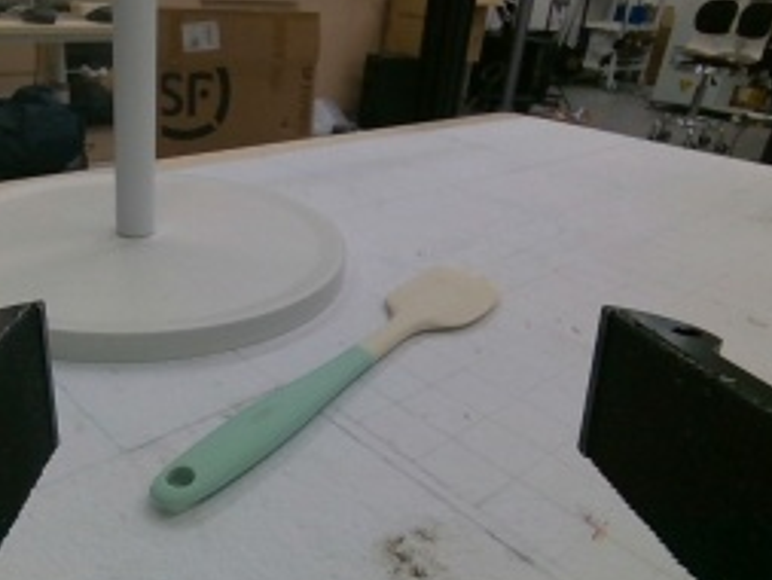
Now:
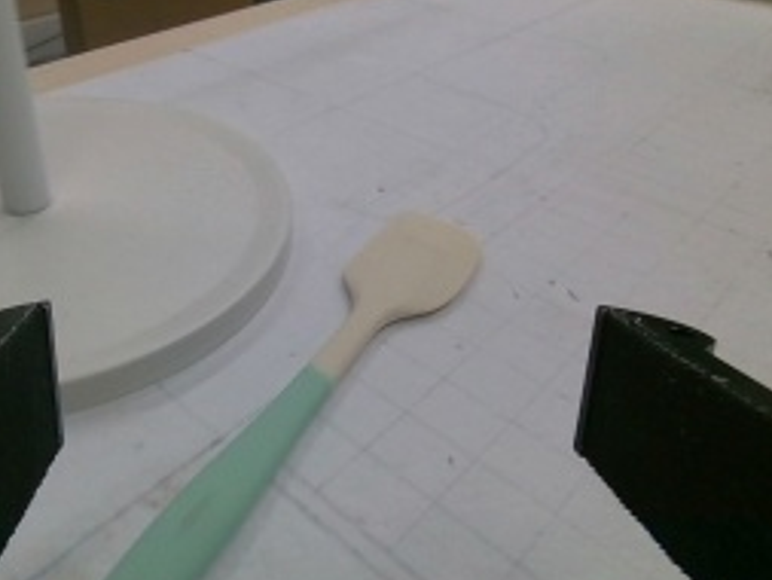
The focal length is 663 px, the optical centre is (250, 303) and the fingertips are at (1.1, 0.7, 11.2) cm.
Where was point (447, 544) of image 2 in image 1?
[459, 462]
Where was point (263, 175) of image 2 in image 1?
[324, 230]
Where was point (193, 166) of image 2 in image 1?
[267, 220]
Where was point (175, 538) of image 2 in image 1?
[247, 425]
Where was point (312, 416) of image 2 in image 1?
[355, 379]
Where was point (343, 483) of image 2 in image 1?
[378, 420]
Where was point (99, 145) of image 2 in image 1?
[191, 203]
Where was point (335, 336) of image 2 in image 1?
[376, 332]
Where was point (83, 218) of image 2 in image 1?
[179, 243]
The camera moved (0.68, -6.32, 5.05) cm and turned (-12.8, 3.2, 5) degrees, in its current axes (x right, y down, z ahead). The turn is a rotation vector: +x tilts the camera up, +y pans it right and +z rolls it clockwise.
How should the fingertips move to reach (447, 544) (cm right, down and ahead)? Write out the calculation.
In image 1: (459, 462)
Lens distortion: small
Corrected for the turn = (459, 462) rotated by (12.8, -3.2, -5) degrees = (420, 293)
Disparity in y = 293 - 544 = -251 px
Pixels from centre = 293 - 303 = -10 px
Depth = (focal length · move down - pixels from centre · move ahead) / disparity = (663 · (-6.32) - (-10) · 5.05) / (-251) = (-4190.16 - (-50.5)) / (-251) = -4139.66 / (-251) = 16.5 cm
Right of the camera = (x - centre x) · depth / focal length = (447 - 250) · 16.5 / 663 = 4.9 cm
Down from the camera = (y - centre y) · depth / focal length = (544 - 303) · 16.5 / 663 = 6.0 cm
From the fingertips = (right, down, depth) - fingertips = (4.9, 6.0, 16.5) - (1.1, 0.7, 11.2) = (3.8, 5.3, 5.3) cm
Between the fingers? no
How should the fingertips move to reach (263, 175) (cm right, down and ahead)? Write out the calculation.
In image 1: (324, 230)
Lens distortion: small
Corrected for the turn = (324, 230) rotated by (12.8, -3.2, -5) degrees = (276, 70)
Disparity in y = 70 - 175 = -105 px
Pixels from centre = 70 - 303 = -233 px
Depth = (focal length · move down - pixels from centre · move ahead) / disparity = (663 · (-6.32) - (-233) · 5.05) / (-105) = (-4190.16 - (-1176.65)) / (-105) = -3013.51 / (-105) = 28.7 cm
Right of the camera = (x - centre x) · depth / focal length = (263 - 250) · 28.7 / 663 = 0.6 cm
Down from the camera = (y - centre y) · depth / focal length = (175 - 303) · 28.7 / 663 = -5.5 cm
From the fingertips = (right, down, depth) - fingertips = (0.6, -5.5, 28.7) - (1.1, 0.7, 11.2) = (-0.5, -6.2, 17.5) cm
Between the fingers? no
